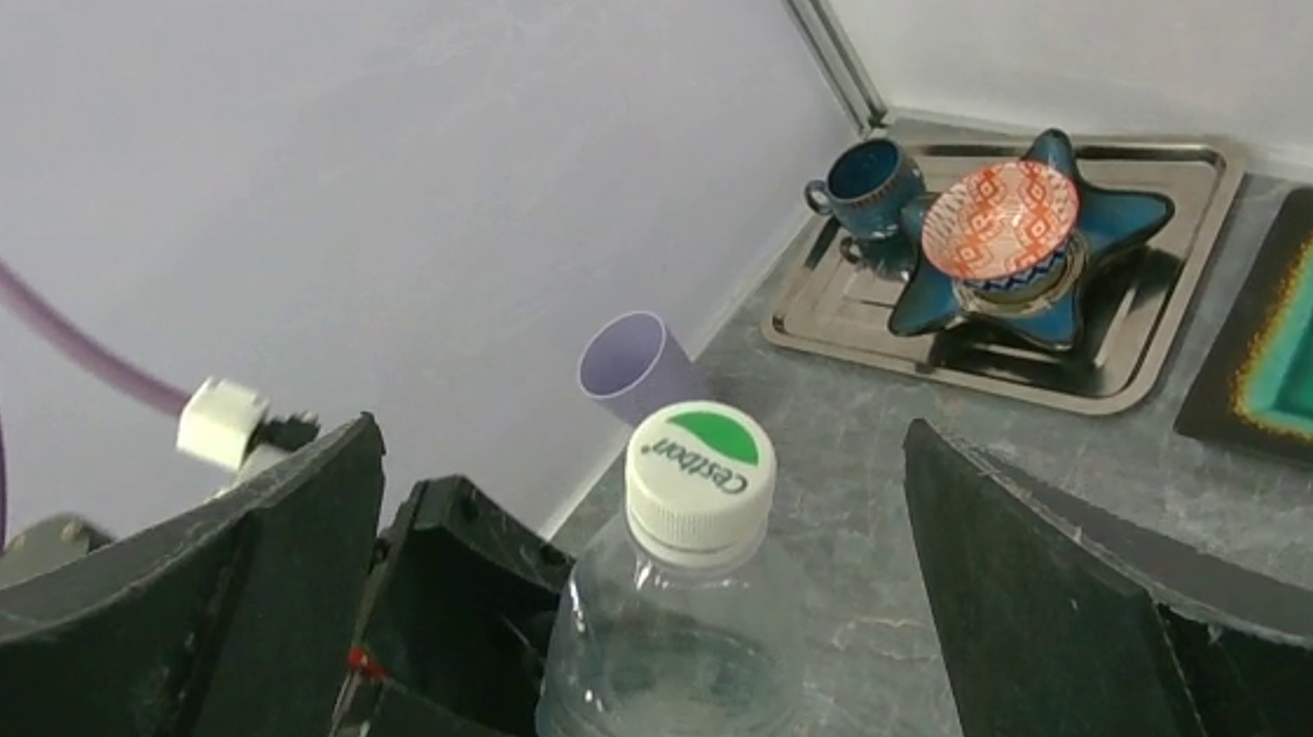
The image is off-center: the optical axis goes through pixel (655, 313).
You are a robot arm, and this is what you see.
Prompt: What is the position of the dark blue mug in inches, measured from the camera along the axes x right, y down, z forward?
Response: [7.9, -4.8, 33.3]

